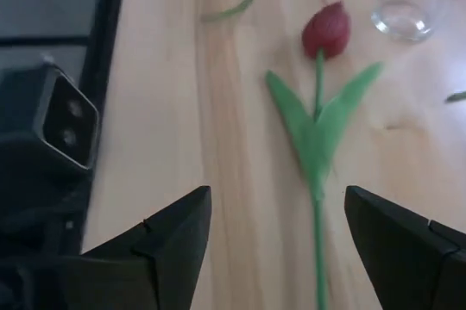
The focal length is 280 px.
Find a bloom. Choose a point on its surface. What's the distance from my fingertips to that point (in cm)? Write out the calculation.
Where the fingertips would meet: at (286, 200), depth ≈ 10.9 cm
Bloom: at (326, 31), depth ≈ 20.4 cm
Ahead = object depth − fingertip depth = 20.4 − 10.9 = 9.5 cm
Right of the fingertips ≈ 3.8 cm
Down from the fingertips ≈ -10.7 cm
Total distance = √(ahead² + right² + down²) = √(9.5² + 3.8² + (-10.7)²) = 14.8 cm
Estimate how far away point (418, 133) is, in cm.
19.7
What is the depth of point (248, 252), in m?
0.154
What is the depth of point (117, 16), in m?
0.226
